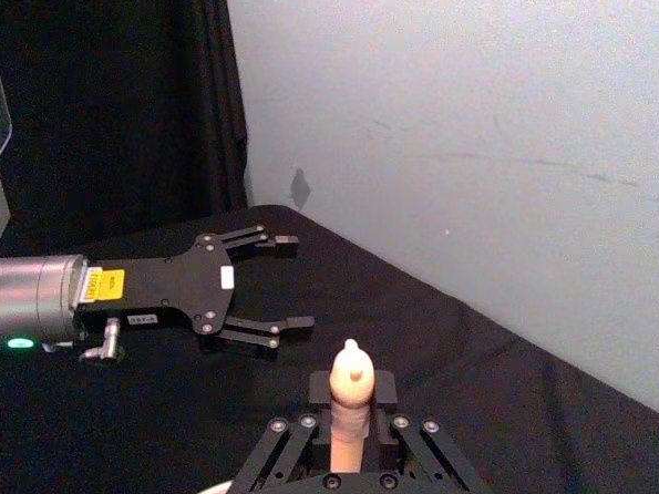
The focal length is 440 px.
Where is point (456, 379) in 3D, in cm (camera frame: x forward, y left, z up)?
(38.8, -11.4, -11.8)

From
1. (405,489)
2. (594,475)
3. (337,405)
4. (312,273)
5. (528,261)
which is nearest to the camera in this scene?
(405,489)

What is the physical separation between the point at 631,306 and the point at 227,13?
0.794 meters

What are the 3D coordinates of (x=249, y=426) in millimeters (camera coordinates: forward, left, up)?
(345, 63, -143)

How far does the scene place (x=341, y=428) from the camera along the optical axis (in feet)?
0.504

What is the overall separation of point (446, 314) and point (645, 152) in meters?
0.242

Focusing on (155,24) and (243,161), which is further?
(243,161)

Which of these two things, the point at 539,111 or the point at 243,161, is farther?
the point at 243,161

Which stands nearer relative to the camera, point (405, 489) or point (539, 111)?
point (405, 489)

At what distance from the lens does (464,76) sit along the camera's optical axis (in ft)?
1.399

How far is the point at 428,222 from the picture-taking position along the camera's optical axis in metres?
0.523

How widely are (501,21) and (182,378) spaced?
42.8 centimetres

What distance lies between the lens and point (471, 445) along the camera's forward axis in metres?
0.323

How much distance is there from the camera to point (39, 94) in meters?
0.720

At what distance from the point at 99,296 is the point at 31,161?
62.0 centimetres

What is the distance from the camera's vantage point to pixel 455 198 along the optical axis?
1.564ft

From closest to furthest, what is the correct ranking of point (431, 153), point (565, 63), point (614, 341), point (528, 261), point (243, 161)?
point (565, 63), point (614, 341), point (528, 261), point (431, 153), point (243, 161)

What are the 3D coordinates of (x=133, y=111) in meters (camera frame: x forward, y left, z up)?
(0.811, 0.366, 0.254)

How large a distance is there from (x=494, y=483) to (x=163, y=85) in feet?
2.718

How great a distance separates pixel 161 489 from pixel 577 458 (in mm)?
294

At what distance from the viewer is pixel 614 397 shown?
0.361 meters

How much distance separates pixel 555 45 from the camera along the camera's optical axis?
34.7cm

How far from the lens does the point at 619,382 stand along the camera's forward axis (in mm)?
376
